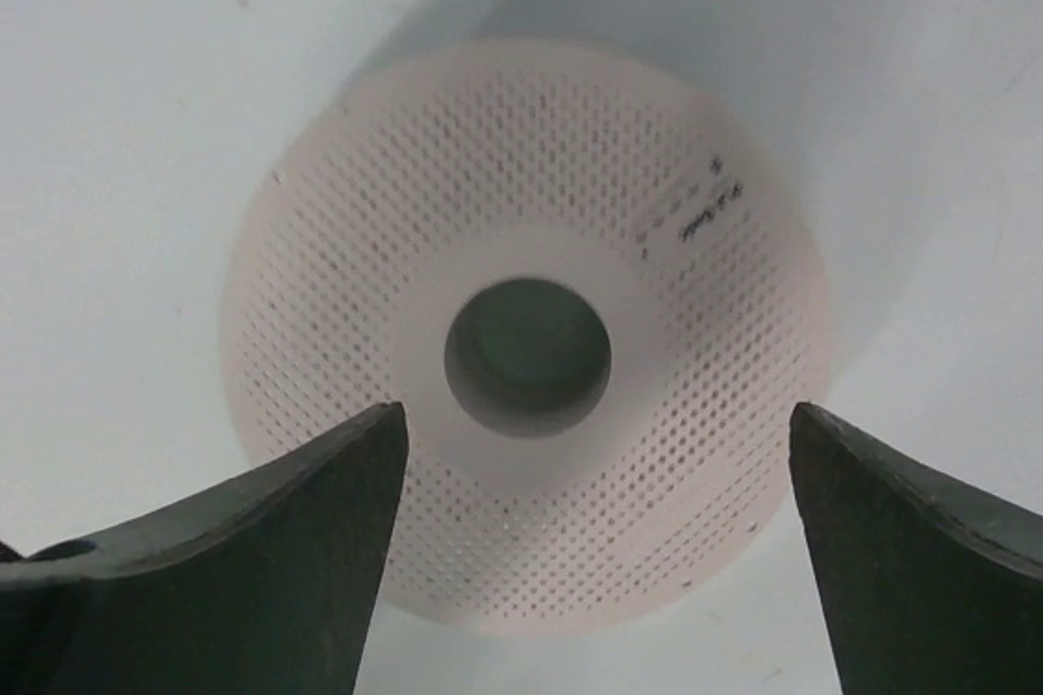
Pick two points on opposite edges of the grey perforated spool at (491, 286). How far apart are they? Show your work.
Actual size ≈ 19.5 cm
Endpoints: (324, 114), (744, 546)
Size in the image = √((744 - 324)² + (546 - 114)²) = 603 px
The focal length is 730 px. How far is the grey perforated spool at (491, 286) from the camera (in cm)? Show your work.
Distance from the camera = focal length · actual size / size in the image = 730 · 19.5 / 603 = 23.6 cm
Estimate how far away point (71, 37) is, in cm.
27.3
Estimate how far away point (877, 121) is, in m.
0.289
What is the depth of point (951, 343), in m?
0.309
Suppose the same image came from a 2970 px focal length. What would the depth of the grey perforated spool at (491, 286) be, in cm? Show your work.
Distance from the camera = focal length · actual size / size in the image = 2970 · 19.5 / 603 = 96.0 cm
